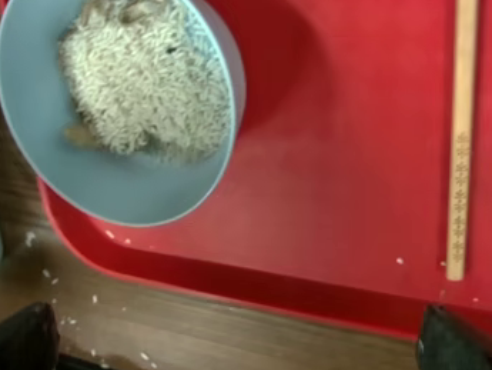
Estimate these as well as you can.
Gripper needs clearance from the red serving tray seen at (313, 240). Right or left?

Left

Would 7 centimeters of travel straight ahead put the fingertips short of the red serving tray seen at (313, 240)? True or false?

True

